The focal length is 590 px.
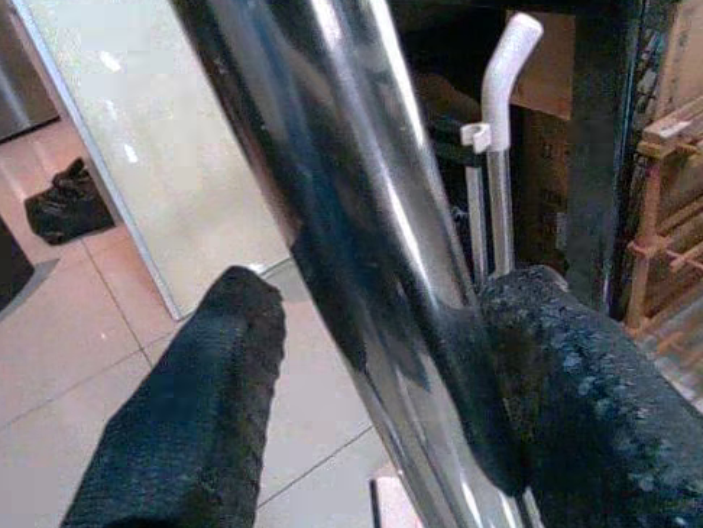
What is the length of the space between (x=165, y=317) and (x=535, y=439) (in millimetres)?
1378

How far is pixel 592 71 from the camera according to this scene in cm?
76.1

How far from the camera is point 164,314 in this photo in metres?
1.373

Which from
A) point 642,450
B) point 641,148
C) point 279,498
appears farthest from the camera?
point 279,498

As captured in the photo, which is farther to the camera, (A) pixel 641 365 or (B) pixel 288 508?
(B) pixel 288 508

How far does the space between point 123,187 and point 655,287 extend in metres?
1.013

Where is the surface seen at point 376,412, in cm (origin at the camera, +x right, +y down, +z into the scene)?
(0.4, 2.3, 9.1)

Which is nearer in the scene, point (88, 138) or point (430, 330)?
point (430, 330)

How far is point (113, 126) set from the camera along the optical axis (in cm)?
113.1

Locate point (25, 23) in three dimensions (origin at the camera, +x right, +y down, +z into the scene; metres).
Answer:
(-0.576, -0.424, 0.991)

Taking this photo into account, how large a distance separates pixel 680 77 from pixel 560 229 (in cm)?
38.1

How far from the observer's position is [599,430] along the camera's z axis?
63mm

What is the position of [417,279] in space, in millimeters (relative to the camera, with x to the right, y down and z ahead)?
(9, 2, 78)

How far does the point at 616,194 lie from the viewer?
0.833 metres

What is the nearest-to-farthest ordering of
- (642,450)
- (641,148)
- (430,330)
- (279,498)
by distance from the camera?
1. (642,450)
2. (430,330)
3. (641,148)
4. (279,498)

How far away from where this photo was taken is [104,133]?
3.701ft

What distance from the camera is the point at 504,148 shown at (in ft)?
1.843

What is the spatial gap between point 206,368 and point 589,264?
0.946 m

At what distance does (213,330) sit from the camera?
0.079 m

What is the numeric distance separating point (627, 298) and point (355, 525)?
0.562 meters

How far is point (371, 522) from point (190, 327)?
0.901 m

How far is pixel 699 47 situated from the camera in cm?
81.7

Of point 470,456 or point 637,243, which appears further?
point 637,243
